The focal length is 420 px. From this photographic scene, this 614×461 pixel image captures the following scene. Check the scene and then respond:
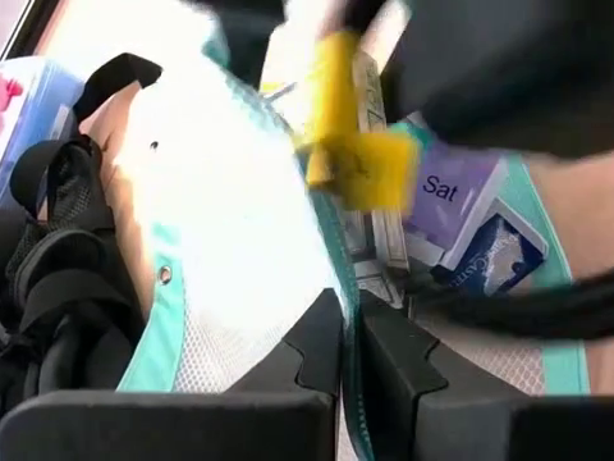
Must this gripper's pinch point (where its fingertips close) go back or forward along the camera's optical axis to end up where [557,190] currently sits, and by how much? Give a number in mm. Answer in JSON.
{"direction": "forward", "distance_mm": 94}

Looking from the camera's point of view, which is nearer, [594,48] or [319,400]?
[319,400]

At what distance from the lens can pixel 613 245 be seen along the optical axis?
0.614 feet

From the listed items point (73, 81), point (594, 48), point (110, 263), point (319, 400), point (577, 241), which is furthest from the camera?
point (73, 81)

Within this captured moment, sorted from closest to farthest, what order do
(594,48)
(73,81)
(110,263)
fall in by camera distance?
(594,48)
(110,263)
(73,81)

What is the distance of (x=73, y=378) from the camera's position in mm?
217

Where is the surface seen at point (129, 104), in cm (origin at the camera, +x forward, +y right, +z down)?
(36.7, -15.8, -11.2)

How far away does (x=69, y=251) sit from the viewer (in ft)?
0.848

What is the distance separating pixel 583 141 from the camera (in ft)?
0.251

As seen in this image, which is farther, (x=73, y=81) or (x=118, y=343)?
(x=73, y=81)

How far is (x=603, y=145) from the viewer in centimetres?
7.8

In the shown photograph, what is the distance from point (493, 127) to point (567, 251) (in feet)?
0.477

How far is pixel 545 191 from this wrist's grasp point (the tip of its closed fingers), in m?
0.150

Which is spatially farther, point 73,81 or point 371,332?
point 73,81

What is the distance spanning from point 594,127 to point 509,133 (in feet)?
0.045

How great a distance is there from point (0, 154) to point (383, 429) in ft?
1.331

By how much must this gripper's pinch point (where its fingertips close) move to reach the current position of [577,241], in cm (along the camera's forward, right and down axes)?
(8.4, 11.7, -1.5)

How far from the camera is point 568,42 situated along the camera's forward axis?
6.4cm

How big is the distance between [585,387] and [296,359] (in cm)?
16.1

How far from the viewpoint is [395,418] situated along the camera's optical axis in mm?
65

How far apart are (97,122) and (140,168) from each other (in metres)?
0.085

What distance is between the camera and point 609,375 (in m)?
0.174

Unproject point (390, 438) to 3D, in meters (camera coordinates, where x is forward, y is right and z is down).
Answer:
(0.067, 0.014, 0.034)

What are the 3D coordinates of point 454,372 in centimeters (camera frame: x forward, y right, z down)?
(6.2, 2.2, 2.1)

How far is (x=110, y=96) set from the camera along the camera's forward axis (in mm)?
381

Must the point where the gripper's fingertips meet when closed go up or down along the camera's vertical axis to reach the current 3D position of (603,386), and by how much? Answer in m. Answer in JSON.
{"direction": "down", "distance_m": 0.046}

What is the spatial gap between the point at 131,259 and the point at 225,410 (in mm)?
300
